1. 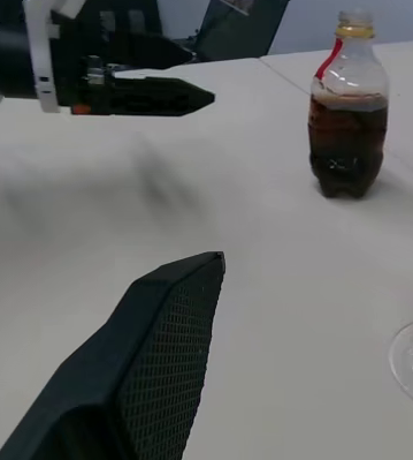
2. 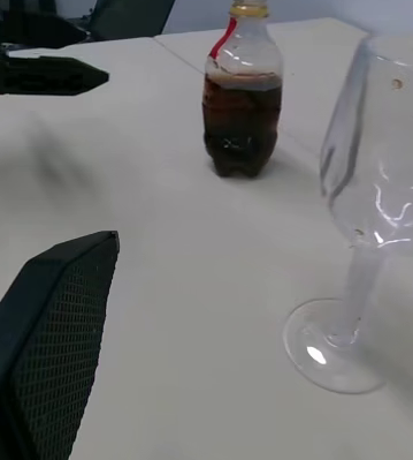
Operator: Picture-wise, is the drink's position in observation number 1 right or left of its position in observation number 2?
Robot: right
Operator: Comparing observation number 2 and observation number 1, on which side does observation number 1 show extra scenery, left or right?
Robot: left
